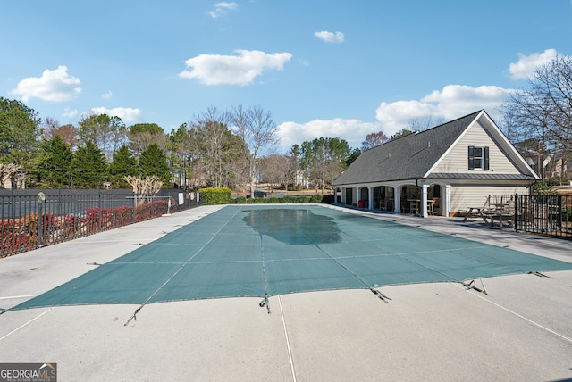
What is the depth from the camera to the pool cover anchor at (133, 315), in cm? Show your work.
Edge pixels: (144, 303), (126, 326)
Real size across the view ~ 37.2 cm
Size in the image = sqrt((144 - 126)**2 + (326 - 303)**2) = 29 px
Focal length ~ 280 px
Distance from the camera = focal length * real size / size in the image = 280 * 37.2 / 29 = 359.2 cm
